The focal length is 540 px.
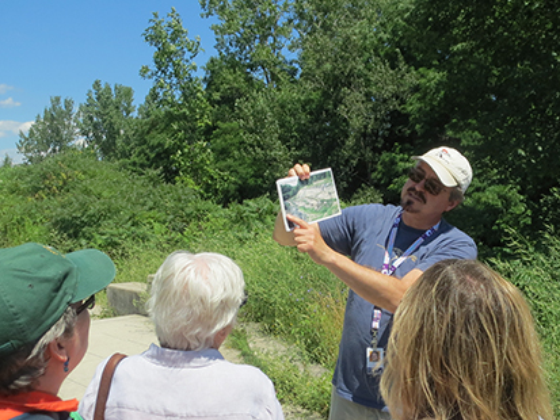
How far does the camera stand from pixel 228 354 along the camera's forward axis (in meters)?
5.54

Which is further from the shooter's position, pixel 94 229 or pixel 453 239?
pixel 94 229

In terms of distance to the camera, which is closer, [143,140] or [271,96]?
[271,96]

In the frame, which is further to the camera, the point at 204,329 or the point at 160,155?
the point at 160,155

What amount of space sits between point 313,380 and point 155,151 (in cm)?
2838

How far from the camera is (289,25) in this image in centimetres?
3396

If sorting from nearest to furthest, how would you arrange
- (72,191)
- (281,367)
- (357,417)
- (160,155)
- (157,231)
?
(357,417) < (281,367) < (157,231) < (72,191) < (160,155)

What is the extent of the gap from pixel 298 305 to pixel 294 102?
1963 cm

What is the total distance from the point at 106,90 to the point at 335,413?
248ft

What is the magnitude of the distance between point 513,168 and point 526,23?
2636 millimetres

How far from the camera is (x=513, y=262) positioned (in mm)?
6792

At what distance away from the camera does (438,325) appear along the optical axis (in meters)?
1.28

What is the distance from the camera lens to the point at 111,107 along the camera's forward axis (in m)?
71.8

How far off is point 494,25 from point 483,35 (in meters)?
0.29

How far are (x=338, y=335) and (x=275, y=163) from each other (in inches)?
761

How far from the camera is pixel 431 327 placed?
129cm

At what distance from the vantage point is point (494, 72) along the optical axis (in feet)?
34.7

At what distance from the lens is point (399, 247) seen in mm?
2580

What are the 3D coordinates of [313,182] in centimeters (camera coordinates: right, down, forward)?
(17, -14, 274)

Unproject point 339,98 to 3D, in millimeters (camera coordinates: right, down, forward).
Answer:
(2559, -4783, 22986)

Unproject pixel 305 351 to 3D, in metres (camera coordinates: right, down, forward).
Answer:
(0.25, 1.39, 5.26)

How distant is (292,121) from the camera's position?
24.8 meters

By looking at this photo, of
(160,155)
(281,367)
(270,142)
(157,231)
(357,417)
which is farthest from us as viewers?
(160,155)
